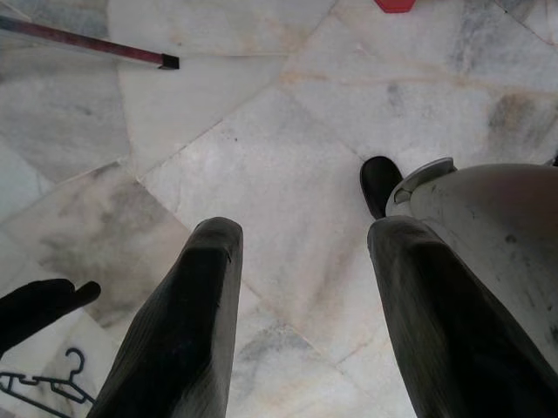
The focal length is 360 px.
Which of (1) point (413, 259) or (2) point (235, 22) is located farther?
(2) point (235, 22)

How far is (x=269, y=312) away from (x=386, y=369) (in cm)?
23.5

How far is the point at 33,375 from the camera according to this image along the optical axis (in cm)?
78.6

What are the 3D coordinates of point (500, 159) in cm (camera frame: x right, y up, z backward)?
(35.5, 9.1, -57.9)

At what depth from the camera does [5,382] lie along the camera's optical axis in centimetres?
80.6

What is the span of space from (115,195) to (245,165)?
268 mm

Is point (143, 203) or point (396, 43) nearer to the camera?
point (396, 43)

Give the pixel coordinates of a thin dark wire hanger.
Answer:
[43, 384]

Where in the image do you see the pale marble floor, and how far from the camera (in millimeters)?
(261, 157), 629 millimeters

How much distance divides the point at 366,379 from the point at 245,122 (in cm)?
51.5

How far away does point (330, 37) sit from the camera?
1.925 ft

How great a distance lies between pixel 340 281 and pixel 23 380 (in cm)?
75.0

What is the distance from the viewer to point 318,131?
60.9cm

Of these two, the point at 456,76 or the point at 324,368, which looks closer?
the point at 456,76

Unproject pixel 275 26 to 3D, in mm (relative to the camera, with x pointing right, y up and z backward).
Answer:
(-17, 321, -596)

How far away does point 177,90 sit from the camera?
2.081ft

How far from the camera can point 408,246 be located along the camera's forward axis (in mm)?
78

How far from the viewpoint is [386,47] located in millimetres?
579

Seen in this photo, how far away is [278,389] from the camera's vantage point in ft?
2.239
